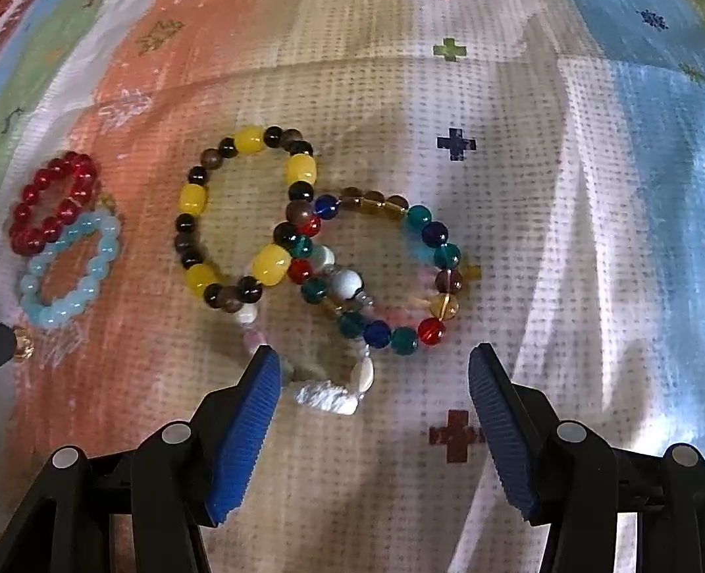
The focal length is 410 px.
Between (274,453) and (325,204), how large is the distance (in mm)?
95

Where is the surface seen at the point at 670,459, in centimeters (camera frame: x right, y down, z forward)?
(6.5, 3.8, 5.9)

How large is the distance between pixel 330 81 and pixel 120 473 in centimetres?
17.8

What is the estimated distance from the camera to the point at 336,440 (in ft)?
0.44

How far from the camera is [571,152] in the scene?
146mm

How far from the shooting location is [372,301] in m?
0.15

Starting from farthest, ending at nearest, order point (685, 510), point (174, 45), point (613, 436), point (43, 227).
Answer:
point (174, 45) → point (43, 227) → point (613, 436) → point (685, 510)

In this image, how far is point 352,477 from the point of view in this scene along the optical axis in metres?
0.13

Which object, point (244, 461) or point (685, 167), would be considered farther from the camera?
point (685, 167)

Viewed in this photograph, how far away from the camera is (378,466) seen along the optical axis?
0.13 m

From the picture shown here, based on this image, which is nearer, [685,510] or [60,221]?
[685,510]

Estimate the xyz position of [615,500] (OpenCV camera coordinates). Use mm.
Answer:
(45, 39, 53)

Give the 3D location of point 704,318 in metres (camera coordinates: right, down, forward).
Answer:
(0.145, 0.017, 0.121)

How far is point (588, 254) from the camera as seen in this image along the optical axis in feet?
0.44

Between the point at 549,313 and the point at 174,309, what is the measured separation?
0.15m

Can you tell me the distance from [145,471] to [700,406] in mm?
185

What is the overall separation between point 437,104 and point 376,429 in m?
0.14

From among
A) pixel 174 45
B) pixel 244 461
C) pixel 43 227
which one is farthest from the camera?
pixel 174 45

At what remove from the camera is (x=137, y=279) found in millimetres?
166

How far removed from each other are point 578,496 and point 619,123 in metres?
0.17

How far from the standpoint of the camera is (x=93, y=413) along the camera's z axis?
5.91 inches

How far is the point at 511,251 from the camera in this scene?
141mm
